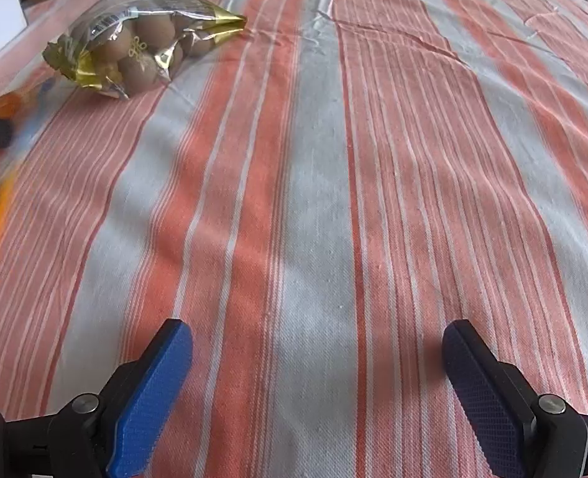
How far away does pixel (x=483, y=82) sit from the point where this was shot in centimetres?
19.0 cm

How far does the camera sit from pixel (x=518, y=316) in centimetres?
11.1 cm

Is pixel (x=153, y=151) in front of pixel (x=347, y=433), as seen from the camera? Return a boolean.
false

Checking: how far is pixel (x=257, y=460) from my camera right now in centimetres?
9.4 cm

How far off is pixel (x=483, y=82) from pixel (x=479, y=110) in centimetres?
2.8 cm

